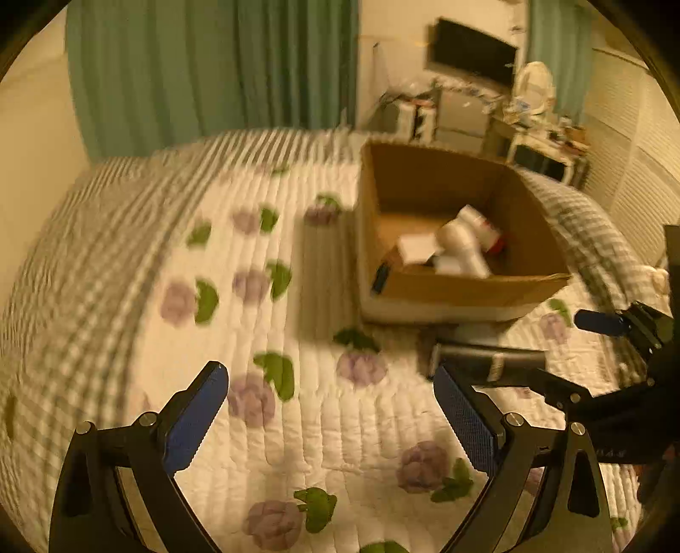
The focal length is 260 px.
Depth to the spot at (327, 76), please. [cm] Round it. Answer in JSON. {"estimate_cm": 155}
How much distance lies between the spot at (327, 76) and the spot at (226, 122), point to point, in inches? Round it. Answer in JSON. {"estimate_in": 34}
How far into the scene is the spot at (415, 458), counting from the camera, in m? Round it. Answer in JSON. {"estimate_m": 0.17}
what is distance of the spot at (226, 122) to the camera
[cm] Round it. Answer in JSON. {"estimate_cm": 148}
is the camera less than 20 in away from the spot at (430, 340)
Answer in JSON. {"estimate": true}
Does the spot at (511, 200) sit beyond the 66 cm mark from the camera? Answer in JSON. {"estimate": false}
